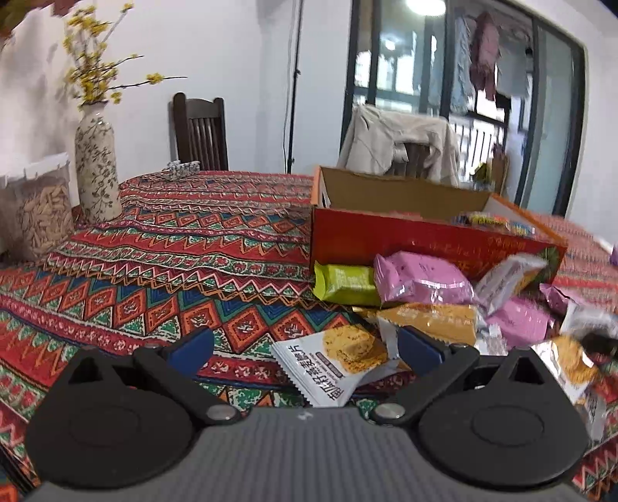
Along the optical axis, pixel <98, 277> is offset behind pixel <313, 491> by 20.7 cm.
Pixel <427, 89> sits 177.3 cm from the camera.
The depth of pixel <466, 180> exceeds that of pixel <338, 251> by 321.5 cm.
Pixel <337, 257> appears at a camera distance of 27.3 cm.
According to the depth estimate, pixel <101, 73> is 29.9 cm from the camera.
